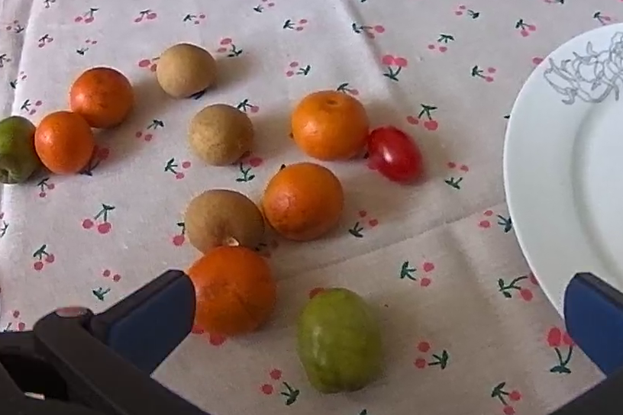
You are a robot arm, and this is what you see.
open gripper how much for the tan fruit at pixel (x=219, y=130)? roughly 2.7cm
Where along the depth axis is the orange at pixel (x=232, y=278), counting from the camera? roughly 18.5cm
How far would I have to move to get from the orange at pixel (x=232, y=278) to the tan fruit at pixel (x=219, y=130) in a straight line? roughly 7.0cm
camera to the tan fruit at pixel (x=219, y=130) distance pls roughly 22.9cm
